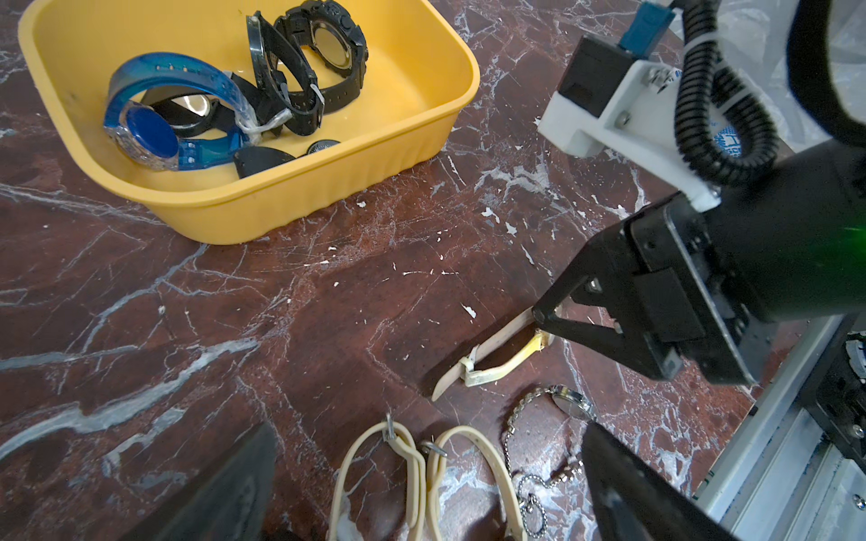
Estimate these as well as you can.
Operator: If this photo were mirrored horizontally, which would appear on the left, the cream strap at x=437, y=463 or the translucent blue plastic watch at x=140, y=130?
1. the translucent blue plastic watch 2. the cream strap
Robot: 2.
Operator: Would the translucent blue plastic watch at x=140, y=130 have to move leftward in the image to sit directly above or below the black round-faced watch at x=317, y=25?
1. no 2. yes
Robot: 1.
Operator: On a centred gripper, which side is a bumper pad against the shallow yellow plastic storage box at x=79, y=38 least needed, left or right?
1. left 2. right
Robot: 2.
